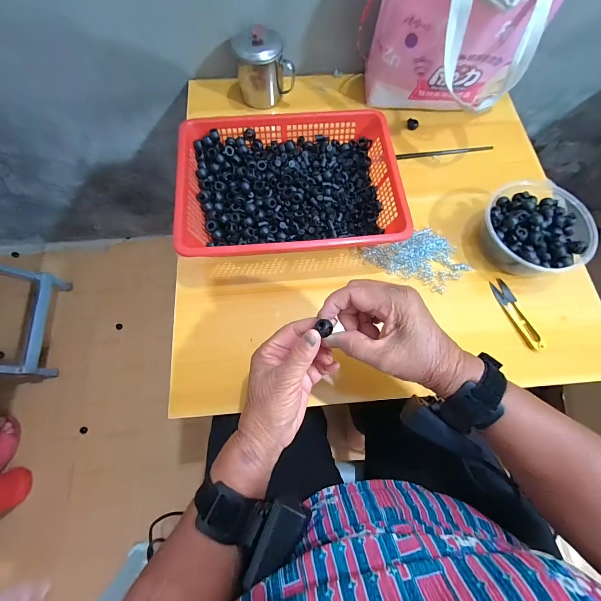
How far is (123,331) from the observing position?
914mm

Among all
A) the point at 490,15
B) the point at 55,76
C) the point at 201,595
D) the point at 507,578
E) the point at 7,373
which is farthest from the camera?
the point at 7,373

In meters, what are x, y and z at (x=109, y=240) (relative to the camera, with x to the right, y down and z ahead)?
(-0.619, -0.193, 1.007)

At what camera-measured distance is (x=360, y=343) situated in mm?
275

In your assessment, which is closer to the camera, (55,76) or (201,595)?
(201,595)

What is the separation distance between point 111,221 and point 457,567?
108.7 centimetres

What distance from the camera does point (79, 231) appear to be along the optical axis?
3.174 ft

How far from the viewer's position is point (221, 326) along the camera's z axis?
0.429 meters

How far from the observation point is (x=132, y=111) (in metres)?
0.641

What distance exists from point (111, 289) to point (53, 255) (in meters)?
0.191

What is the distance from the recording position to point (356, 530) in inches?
11.21

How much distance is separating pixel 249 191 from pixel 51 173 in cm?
64.6

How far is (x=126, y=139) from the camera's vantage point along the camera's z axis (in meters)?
0.676

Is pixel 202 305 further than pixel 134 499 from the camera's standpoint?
No

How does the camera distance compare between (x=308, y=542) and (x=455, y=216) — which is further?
(x=455, y=216)

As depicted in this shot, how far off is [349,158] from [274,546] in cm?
48.7

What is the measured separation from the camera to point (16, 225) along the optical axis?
919mm

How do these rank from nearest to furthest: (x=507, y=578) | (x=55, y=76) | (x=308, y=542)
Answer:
(x=507, y=578)
(x=308, y=542)
(x=55, y=76)

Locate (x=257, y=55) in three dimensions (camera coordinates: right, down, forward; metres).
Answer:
(-0.068, -0.393, 0.500)

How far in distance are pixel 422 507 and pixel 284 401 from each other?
0.178 m

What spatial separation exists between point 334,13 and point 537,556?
725 millimetres

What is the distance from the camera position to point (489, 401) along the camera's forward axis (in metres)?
0.255

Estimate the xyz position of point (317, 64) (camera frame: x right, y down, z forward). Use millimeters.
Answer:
(32, -435, 574)
